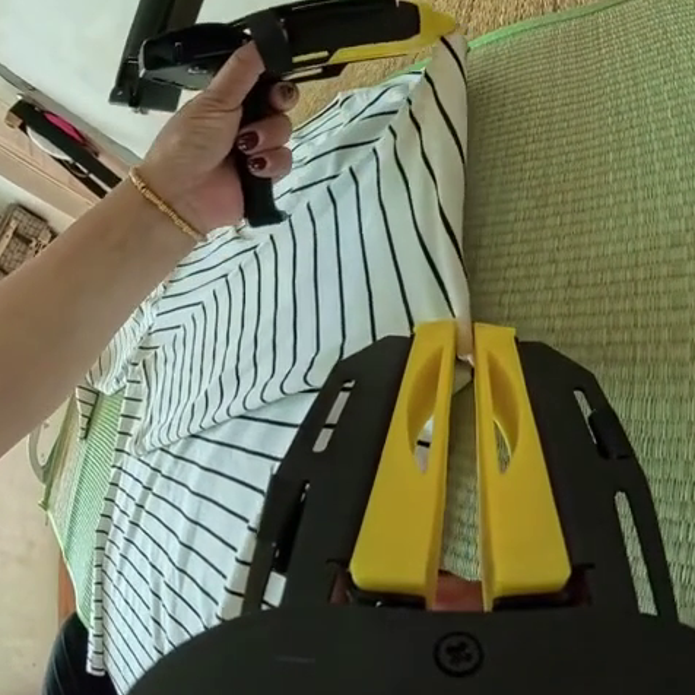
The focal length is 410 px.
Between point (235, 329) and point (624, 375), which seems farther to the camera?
point (235, 329)

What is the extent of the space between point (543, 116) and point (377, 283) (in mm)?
175

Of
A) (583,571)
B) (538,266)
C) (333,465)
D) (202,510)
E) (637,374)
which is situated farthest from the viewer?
(202,510)

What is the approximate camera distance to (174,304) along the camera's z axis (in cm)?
62.0

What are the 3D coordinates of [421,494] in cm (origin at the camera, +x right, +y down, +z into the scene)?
(1.3, 2.7, 7.2)

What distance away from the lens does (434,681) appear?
0.042 m

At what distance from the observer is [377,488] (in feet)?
0.245

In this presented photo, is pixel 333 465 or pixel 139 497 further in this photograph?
pixel 139 497

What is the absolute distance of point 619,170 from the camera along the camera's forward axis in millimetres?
191

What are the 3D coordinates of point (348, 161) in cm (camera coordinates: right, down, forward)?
(-0.6, -18.4, 39.1)

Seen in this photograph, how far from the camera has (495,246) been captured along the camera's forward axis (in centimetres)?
24.0

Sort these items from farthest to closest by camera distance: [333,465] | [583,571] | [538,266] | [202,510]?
[202,510]
[538,266]
[333,465]
[583,571]

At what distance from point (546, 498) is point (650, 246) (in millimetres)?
174

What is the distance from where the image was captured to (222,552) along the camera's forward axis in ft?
1.110

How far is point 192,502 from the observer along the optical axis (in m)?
0.406

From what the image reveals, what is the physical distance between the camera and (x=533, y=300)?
209mm

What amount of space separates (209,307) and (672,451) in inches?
19.62

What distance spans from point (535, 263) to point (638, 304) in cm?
6.8

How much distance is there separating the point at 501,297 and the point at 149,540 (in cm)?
50.5

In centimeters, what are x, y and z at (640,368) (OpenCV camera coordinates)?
(13.2, 1.0, 15.5)

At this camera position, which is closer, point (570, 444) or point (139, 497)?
point (570, 444)

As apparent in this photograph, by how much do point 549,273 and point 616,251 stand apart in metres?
0.040

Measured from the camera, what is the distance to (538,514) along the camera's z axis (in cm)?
6.3
